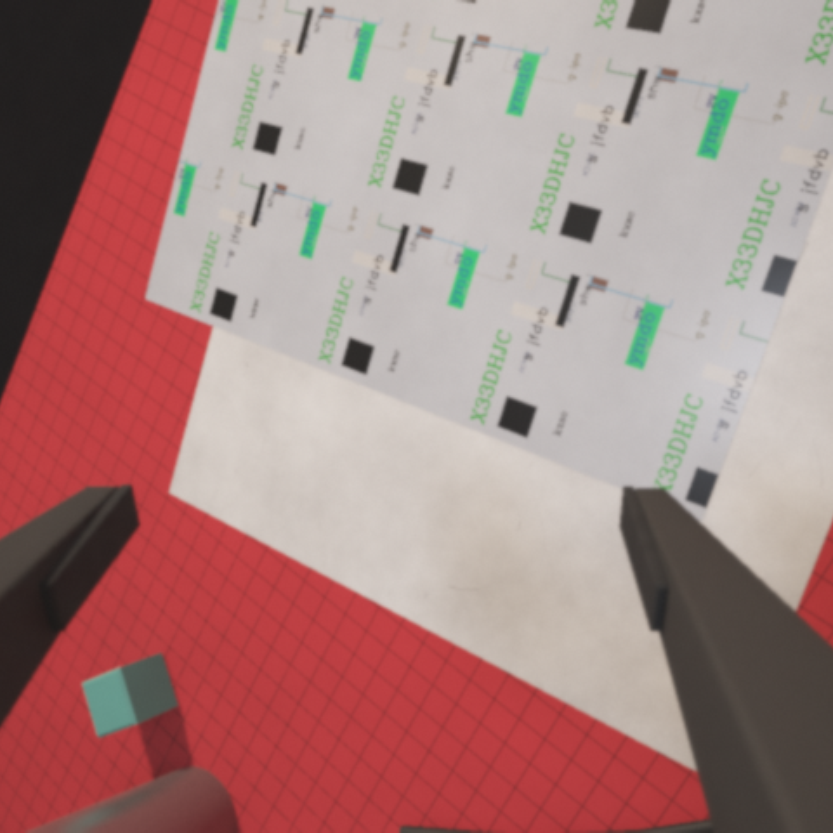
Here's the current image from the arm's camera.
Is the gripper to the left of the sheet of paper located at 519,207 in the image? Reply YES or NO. YES
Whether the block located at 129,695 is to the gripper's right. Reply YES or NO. NO
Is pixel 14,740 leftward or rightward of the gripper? left
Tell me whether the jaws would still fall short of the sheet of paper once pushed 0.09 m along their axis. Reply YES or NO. YES
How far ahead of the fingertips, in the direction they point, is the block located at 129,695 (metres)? 0.154
